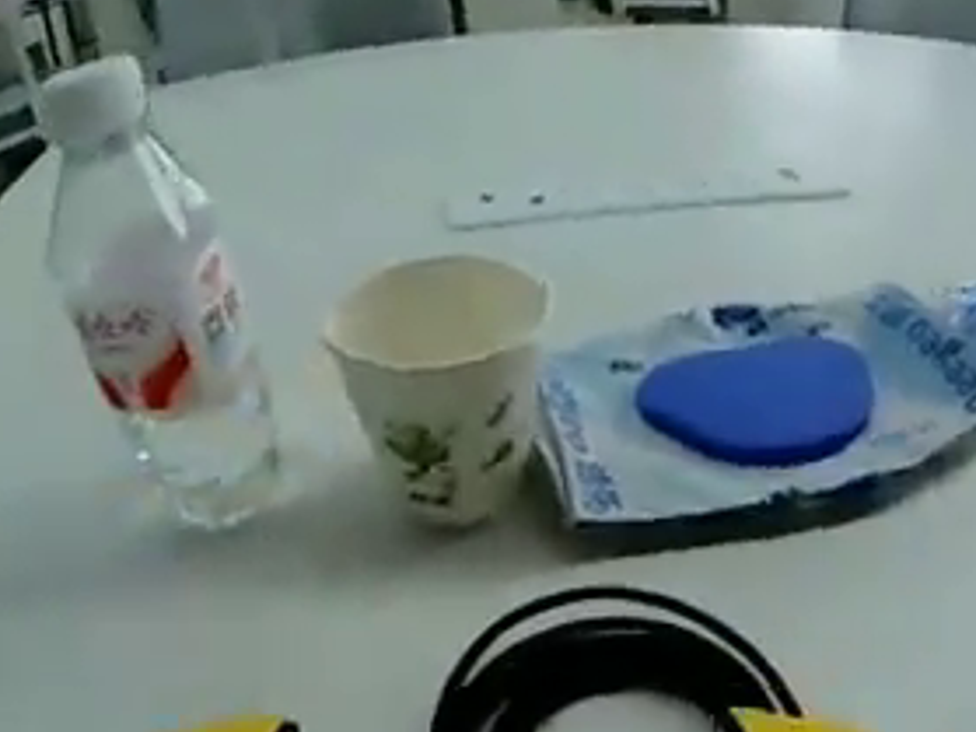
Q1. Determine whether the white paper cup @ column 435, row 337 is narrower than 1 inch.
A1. no

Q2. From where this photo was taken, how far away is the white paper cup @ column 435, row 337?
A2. 10.4 inches

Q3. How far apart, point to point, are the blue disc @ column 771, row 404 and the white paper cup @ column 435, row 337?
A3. 5.5 inches

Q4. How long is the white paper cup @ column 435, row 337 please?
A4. 3.7 inches

